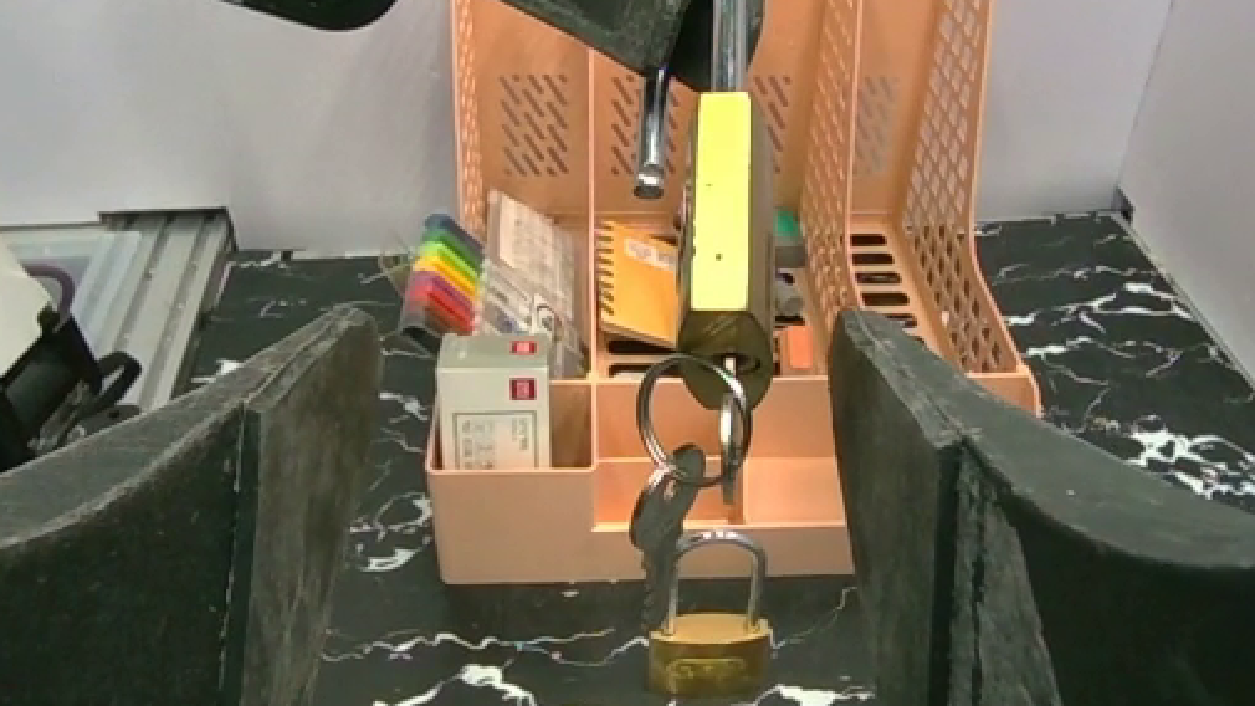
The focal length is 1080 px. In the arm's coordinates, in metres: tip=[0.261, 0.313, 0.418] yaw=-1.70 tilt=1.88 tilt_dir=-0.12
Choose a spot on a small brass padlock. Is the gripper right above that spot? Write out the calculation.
Small brass padlock: pixel (709, 650)
Where the gripper would land: below the picture
Offset right in the picture ≈ 0.053 m
Offset up in the picture ≈ 0.198 m
Picture right, in the arm's axes = (cos(yaw), sin(yaw)) = (cos(-1.70), sin(-1.70)) = (-0.129, -0.992)
Picture up, in the arm's axes = (-sin(yaw), cos(yaw)) = (0.992, -0.129)
Move = offset right × picture right + offset up × picture up = 0.053 × (-0.129, -0.992) + 0.198 × (0.992, -0.129) = (0.190, -0.078) m
Target = tip + move = (0.261, 0.313) + (0.190, -0.078) = (0.451, 0.235) m
Distance to move = √(0.190² + (-0.078)²) = 0.205 m
Lined up (within 0.02 m)? 0.205 ≥ 0.02, so no
